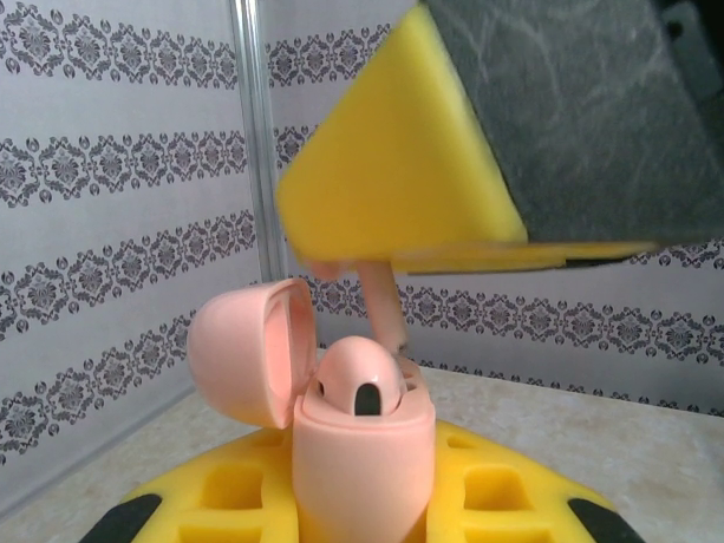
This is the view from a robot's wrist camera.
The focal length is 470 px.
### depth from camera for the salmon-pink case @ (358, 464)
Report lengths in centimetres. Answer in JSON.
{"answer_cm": 5.9}

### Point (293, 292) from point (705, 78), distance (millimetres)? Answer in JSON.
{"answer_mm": 74}

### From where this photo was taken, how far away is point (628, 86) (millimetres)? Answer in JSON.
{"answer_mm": 63}

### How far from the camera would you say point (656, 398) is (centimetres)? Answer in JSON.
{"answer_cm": 65.4}

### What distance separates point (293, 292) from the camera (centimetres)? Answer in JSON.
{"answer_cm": 8.4}

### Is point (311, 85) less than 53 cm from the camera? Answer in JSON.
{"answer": false}

